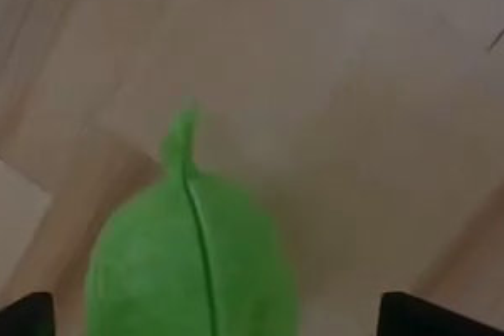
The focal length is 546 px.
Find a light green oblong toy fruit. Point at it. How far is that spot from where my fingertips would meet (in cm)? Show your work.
Where the fingertips would meet: pixel (222, 324), depth ~ 11.0 cm
Light green oblong toy fruit: pixel (193, 333), depth ~ 11.7 cm
Forward = object depth - fingertip depth = 11.7 - 11.0 = 0.7 cm
Right of the fingertips ~ -0.5 cm
Down from the fingertips ~ 0.3 cm
Straight-line distance = sqrt(forward**2 + right**2 + down**2) = sqrt(0.7**2 + (-0.5)**2 + 0.3**2) = 0.9 cm
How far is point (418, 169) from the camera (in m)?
0.130
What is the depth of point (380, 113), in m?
0.130
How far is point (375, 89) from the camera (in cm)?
12.9
